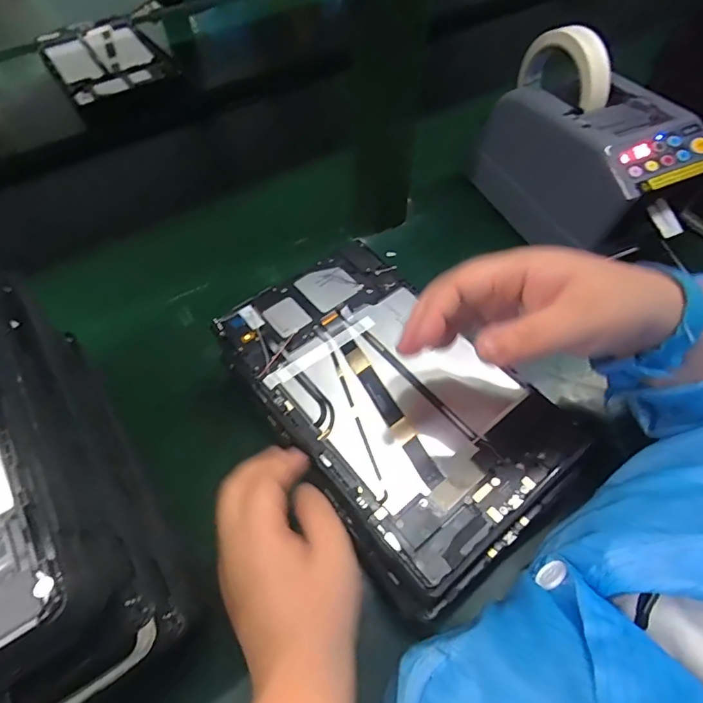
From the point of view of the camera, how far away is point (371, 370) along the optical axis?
339 mm

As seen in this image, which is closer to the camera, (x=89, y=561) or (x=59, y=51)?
(x=89, y=561)

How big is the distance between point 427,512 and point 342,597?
74mm

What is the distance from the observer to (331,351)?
35.0cm

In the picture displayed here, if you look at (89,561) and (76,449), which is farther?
(76,449)

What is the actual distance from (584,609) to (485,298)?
149 mm

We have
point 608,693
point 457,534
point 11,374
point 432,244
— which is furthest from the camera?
point 432,244

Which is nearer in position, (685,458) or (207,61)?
(685,458)

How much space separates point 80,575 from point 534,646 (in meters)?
0.187

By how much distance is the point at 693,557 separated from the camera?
0.667 ft

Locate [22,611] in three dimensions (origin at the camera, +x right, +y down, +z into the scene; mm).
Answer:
(-108, 86, 155)

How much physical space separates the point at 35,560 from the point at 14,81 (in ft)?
4.905

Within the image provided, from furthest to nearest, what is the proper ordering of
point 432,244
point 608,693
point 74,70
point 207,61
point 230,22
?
point 230,22, point 207,61, point 74,70, point 432,244, point 608,693

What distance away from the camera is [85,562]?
179 mm

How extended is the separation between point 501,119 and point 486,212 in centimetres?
9.6

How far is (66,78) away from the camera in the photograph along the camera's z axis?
2.280 ft

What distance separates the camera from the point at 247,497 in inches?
10.01

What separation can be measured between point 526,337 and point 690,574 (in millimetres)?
118

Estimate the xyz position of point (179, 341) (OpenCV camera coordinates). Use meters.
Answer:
(-0.166, -0.010, 0.455)

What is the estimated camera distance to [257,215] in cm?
53.2

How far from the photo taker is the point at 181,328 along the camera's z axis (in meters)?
0.460

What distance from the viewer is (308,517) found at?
26.1 centimetres

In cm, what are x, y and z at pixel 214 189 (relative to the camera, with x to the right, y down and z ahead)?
(-21.5, -25.4, 73.9)
